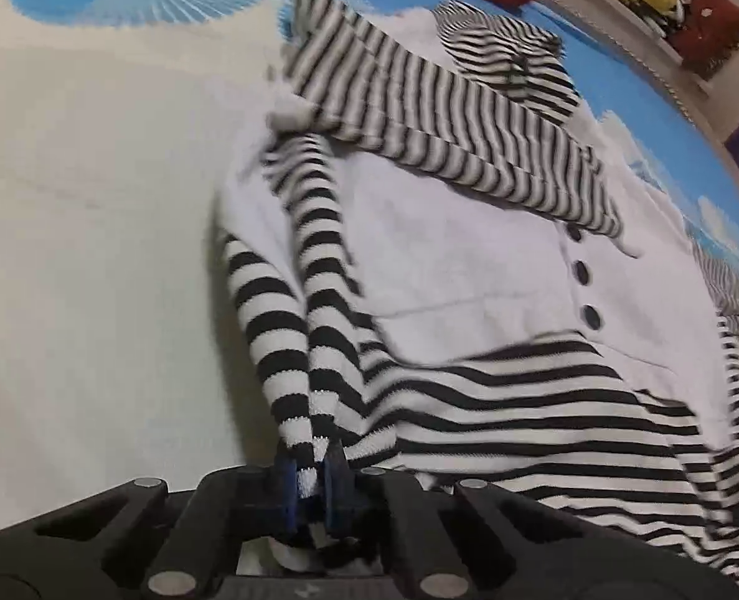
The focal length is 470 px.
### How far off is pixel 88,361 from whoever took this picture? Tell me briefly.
Approximately 18.0 centimetres.

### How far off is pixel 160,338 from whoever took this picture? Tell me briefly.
Approximately 20.1 centimetres.

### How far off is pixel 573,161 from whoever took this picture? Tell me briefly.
Approximately 41.8 centimetres.

